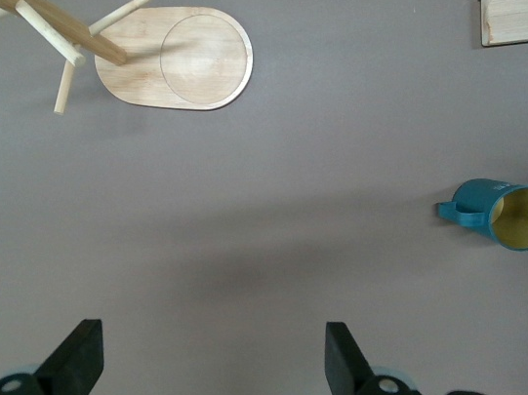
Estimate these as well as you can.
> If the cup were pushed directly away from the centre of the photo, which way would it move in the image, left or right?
right
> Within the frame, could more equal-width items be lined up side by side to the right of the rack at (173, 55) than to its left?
yes
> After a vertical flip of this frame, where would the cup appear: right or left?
right
